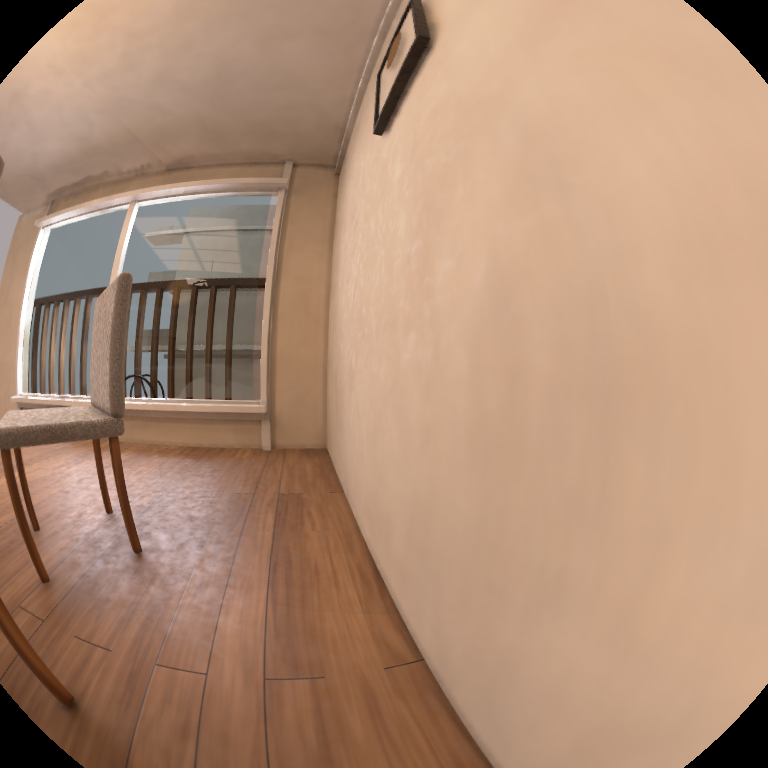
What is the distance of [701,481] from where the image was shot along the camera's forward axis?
0.322 feet

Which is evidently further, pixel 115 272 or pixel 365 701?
pixel 115 272

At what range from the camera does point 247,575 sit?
71.6 centimetres

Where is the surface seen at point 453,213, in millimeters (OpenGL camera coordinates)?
(112, 275, -410)

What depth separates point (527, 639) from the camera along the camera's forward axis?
0.21m

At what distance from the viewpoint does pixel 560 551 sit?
0.688 ft

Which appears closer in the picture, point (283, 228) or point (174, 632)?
point (174, 632)

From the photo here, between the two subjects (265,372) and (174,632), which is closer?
(174,632)

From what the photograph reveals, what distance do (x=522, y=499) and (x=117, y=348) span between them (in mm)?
1058

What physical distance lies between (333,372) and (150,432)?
1.78 metres

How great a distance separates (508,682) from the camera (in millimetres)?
213

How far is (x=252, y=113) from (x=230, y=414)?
248.1 cm

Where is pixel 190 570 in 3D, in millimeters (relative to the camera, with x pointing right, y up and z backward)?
(-622, -600, -664)

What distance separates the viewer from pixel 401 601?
0.61 metres

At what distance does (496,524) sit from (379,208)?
3.109ft

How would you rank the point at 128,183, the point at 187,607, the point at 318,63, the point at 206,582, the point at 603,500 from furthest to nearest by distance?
the point at 128,183 → the point at 318,63 → the point at 206,582 → the point at 187,607 → the point at 603,500

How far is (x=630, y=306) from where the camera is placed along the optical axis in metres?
0.16

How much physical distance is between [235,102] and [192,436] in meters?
2.75

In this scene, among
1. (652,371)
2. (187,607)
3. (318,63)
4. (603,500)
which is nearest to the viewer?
(652,371)

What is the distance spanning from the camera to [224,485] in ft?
4.66

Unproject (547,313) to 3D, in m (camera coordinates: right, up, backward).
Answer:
(0.157, 0.068, -0.247)

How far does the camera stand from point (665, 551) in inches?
4.37

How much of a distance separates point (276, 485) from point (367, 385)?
96.3 cm
